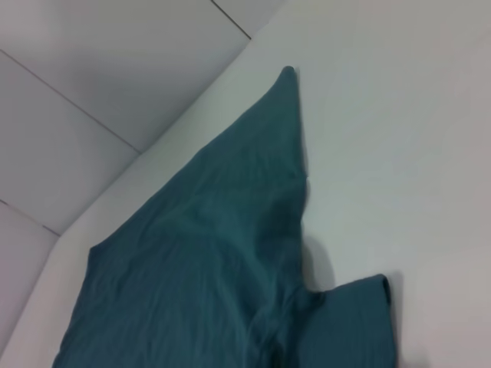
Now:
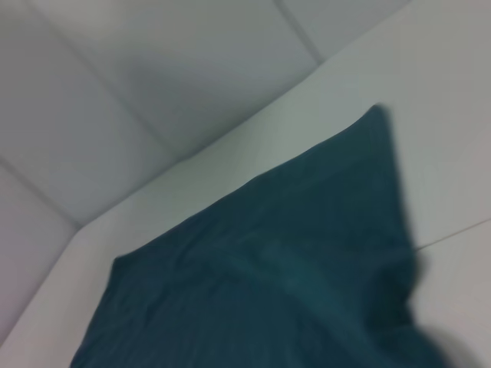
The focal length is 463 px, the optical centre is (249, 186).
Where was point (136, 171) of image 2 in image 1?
[102, 169]
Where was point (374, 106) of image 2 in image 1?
[285, 68]
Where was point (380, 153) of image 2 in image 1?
[288, 108]
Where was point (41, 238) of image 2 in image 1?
[25, 247]
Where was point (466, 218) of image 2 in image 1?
[341, 144]
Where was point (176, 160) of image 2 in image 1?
[137, 153]
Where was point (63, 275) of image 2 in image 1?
[50, 276]
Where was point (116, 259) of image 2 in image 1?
[92, 249]
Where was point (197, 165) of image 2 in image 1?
[155, 153]
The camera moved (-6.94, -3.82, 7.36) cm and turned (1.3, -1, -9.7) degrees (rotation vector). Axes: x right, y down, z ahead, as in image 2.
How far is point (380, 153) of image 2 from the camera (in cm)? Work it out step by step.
Same point in image 1: (288, 108)
Lens distortion: small
Corrected for the turn = (288, 108) rotated by (-1.3, 1, 9.7) degrees = (308, 127)
Shift in x = 308 - 380 = -72 px
Pixels from centre = 308 - 249 = 59 px
Depth = (focal length · move right - pixels from centre · move ahead) / shift = (463 · (-6.94) - 59 · 7.36) / (-72) = (-3213.22 - 434.24) / (-72) = -3647.46 / (-72) = 50.7 cm
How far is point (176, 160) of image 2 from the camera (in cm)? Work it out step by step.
Same point in image 1: (137, 153)
Lens distortion: small
Corrected for the turn = (137, 153) rotated by (-1.3, 1, 9.7) degrees = (152, 146)
Shift in x = 152 - 176 = -24 px
Pixels from centre = 152 - 249 = -97 px
Depth = (focal length · move right - pixels from centre · move ahead) / shift = (463 · (-6.94) - (-97) · 7.36) / (-24) = (-3213.22 - (-713.92)) / (-24) = -2499.3 / (-24) = 104.1 cm
